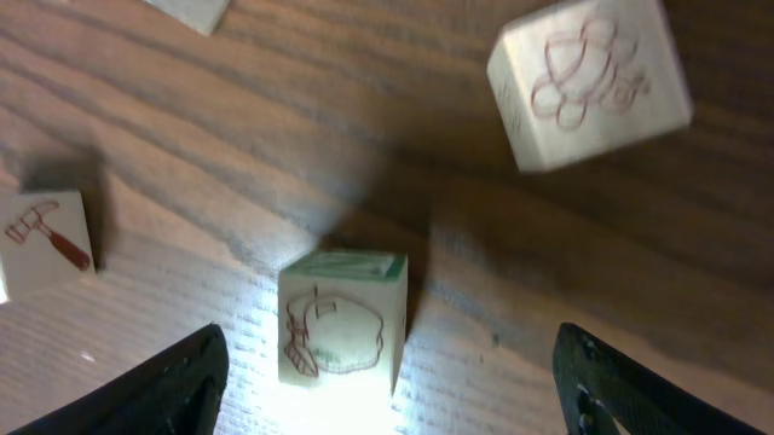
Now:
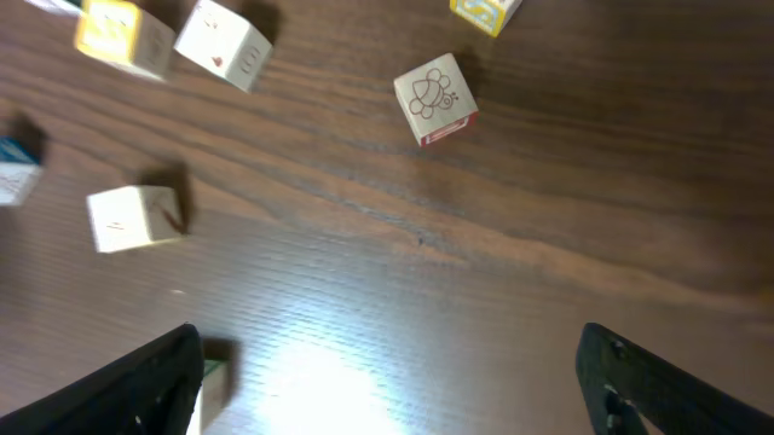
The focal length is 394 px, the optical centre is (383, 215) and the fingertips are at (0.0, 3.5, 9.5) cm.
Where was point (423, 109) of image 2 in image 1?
[562, 107]
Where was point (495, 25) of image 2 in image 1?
out of view
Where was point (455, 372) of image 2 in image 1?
out of view
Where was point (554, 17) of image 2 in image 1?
out of view
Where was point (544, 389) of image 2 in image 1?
out of view
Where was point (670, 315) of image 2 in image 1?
out of view
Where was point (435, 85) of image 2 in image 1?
[599, 54]
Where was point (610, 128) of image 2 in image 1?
out of view
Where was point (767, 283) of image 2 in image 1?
out of view
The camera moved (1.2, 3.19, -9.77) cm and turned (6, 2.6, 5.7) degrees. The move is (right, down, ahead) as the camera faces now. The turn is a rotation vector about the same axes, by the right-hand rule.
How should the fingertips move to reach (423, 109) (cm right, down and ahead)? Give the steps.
In image 1: (562, 107)
Lens distortion: small
Corrected for the turn = (562, 107) rotated by (-6, -2.6, -5.7) degrees = (528, 136)
Disparity in x = 528 − 423 = 105 px
Pixels from centre = 528 − 383 = 145 px
Depth = (focal length × move right − pixels from centre × move ahead) / disparity = (394 × 1.2 − 145 × (-9.77)) / 105 = (472.8 − (-1416.65)) / 105 = 1889.45 / 105 = 18.0 cm
Right of the camera = (x − centre x) × depth / focal length = (423 − 383) × 18.0 / 394 = 1.8 cm
Down from the camera = (y − centre y) × depth / focal length = (109 − 215) × 18.0 / 394 = -4.8 cm
Offset = (right, down, depth) − fingertips = (1.8, -4.8, 18.0) − (0.0, 3.5, 9.5) = (1.8, -8.3, 8.5) cm
Between the fingers? no
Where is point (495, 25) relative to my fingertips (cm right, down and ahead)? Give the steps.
In image 1: out of view, so can't triangulate
Depth by eye ≈ 19.4 cm
Right of the camera = (x − centre x) × depth / focal length = (495 − 383) × 19.4 / 394 = 5.5 cm
Down from the camera = (y − centre y) × depth / focal length = (25 − 215) × 19.4 / 394 = -9.4 cm
Offset = (right, down, depth) − fingertips = (5.5, -9.4, 19.4) − (0.0, 3.5, 9.5) = (5.5, -12.9, 9.9) cm
Between the fingers? no
